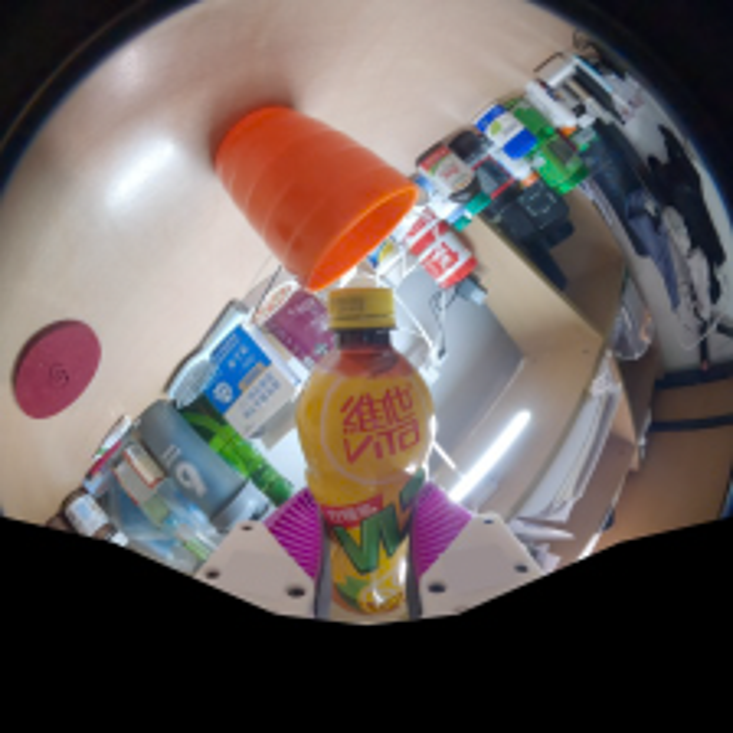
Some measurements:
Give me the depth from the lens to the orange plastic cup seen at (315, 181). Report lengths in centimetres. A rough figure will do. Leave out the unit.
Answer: 9
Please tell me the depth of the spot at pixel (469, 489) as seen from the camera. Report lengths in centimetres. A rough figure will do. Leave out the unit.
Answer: 40
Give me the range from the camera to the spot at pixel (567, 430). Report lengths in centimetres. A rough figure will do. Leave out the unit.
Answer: 37
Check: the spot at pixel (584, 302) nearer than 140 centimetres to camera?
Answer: Yes.
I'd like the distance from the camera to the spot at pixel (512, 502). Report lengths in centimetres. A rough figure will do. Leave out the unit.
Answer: 34
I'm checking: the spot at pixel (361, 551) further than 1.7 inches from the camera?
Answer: Yes.
